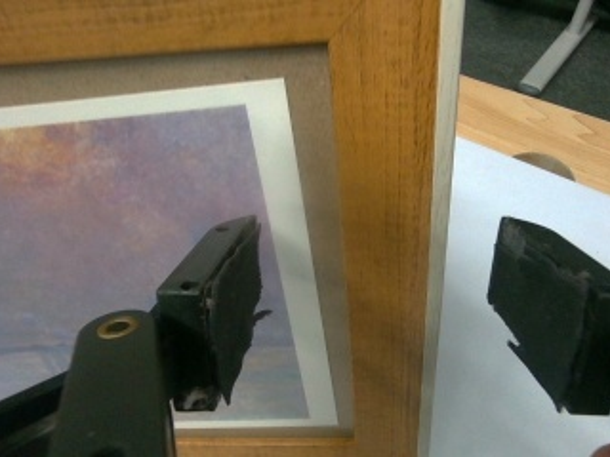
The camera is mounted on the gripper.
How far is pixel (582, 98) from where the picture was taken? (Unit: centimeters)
119.3 cm
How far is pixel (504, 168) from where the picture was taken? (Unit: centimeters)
27.1 cm
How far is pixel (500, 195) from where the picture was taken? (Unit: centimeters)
25.8 cm
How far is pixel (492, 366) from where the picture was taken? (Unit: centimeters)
19.7 cm
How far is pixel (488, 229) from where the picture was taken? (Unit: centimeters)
24.4 cm
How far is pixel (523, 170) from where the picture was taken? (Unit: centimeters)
26.7 cm
